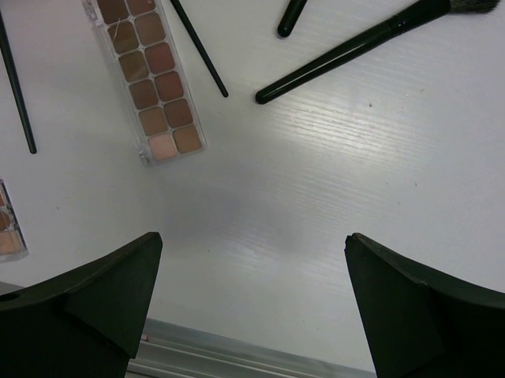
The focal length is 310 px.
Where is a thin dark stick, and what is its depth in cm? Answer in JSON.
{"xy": [209, 63], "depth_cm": 23.3}
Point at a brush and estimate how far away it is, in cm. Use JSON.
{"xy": [427, 15], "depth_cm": 21.9}
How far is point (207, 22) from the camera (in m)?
0.228
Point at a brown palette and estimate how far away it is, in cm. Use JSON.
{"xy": [134, 27], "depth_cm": 22.6}
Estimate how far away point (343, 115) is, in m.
0.244
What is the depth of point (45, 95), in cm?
24.0
